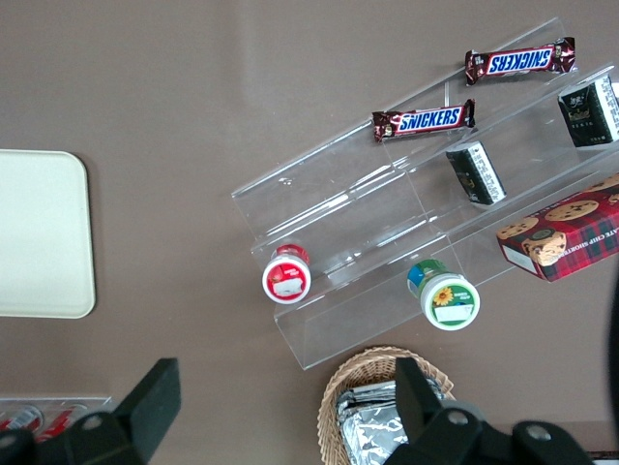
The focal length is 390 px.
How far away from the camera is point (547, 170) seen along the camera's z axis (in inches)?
22.20

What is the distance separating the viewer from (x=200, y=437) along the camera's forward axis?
0.64 m

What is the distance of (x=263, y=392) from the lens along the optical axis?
629 mm

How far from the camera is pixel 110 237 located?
0.59 m

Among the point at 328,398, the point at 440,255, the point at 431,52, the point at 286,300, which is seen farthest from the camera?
the point at 328,398

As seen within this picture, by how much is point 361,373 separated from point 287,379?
0.12 meters

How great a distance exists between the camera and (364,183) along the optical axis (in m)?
0.57

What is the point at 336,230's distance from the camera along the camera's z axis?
58.3cm

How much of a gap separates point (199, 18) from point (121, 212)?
0.30 metres

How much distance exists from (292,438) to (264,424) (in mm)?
52

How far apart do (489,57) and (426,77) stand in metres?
0.08

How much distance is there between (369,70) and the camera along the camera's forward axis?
21.60 inches

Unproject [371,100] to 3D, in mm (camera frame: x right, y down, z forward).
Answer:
(82, -187, 555)

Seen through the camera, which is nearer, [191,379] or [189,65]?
[189,65]

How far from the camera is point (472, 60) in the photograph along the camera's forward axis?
1.681 ft

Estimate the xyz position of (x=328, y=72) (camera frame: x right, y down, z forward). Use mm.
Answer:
(18, -225, 549)

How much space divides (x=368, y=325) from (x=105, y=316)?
412 mm

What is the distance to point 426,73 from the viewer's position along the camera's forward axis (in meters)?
0.55

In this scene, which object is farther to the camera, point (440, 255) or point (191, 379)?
point (191, 379)

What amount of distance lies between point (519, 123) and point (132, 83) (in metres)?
0.56

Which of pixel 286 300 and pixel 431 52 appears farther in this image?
pixel 431 52

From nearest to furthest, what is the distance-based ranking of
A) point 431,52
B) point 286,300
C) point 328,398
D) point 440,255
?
point 286,300 → point 440,255 → point 431,52 → point 328,398

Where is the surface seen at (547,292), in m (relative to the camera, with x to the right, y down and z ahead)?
(0.362, 0.097, 0.601)
